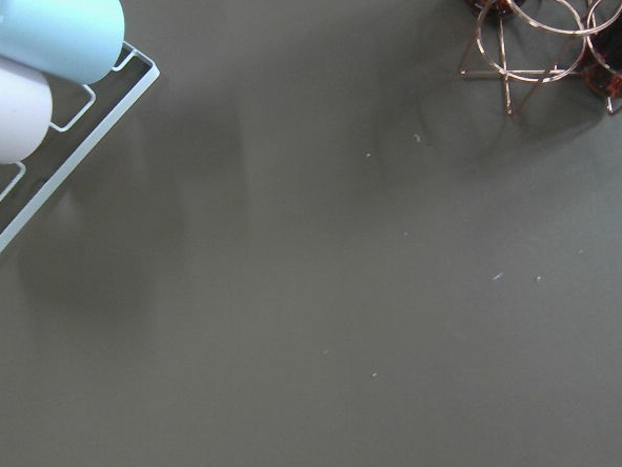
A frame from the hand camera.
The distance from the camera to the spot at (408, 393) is 38 centimetres.
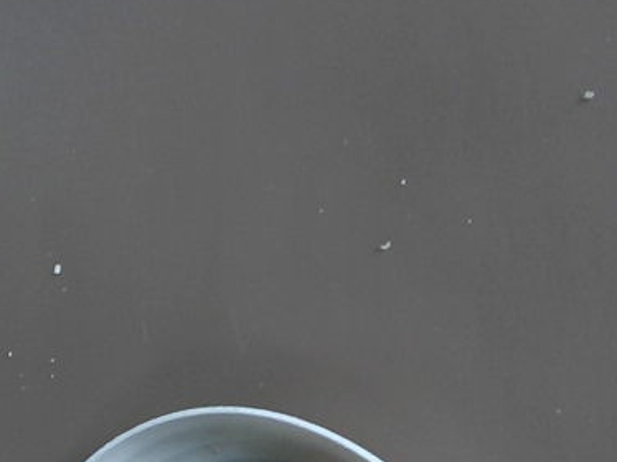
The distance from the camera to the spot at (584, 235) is 25 centimetres.
